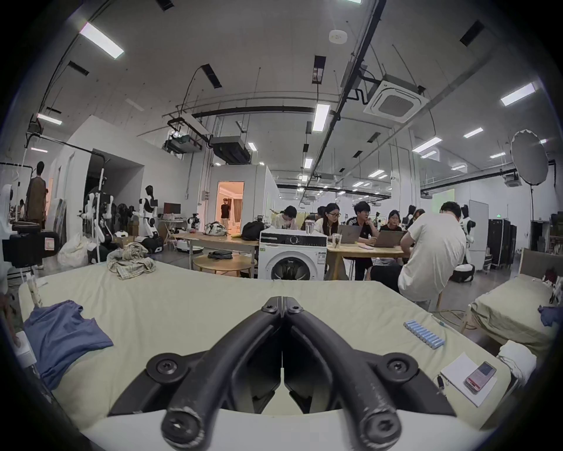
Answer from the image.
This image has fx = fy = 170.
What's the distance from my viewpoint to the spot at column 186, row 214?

about 568.3cm

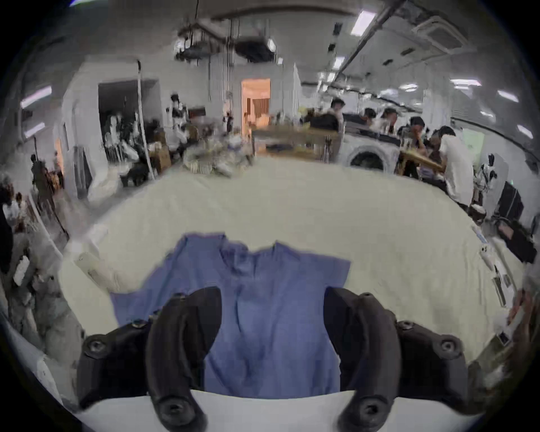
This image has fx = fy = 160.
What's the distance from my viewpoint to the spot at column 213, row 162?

about 70.3cm

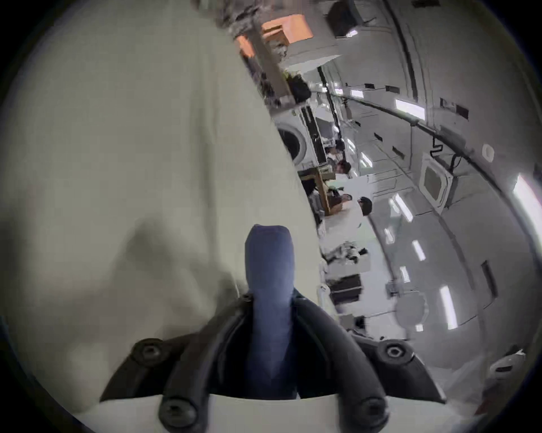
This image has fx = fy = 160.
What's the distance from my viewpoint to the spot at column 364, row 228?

about 516.2cm

